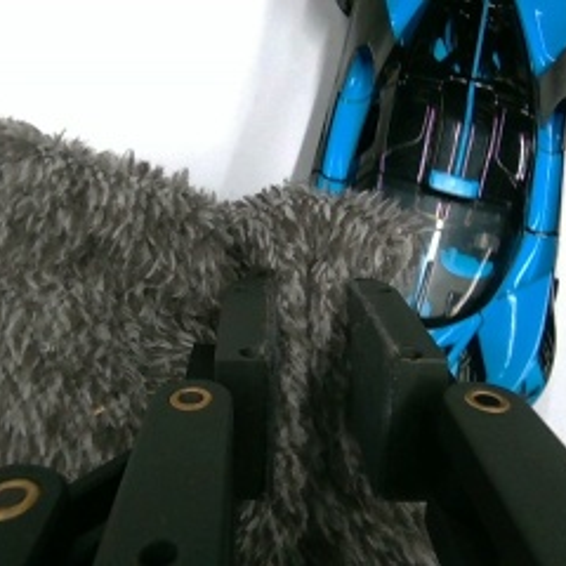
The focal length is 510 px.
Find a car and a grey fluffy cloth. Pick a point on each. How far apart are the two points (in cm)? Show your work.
Car: pixel (461, 69), depth ≈ 13.7 cm
Grey fluffy cloth: pixel (76, 255), depth ≈ 9.8 cm
Difference in the image plane ≈ 10.3 cm
Depth difference = 13.7 - 9.8 = 3.9 cm
Distance = √(difference in the image plane² + depth difference²) = √(10.3² + 3.9²) = 11.0 cm
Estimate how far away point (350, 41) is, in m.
0.143
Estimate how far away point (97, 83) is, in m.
0.164
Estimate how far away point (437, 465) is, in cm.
6.8
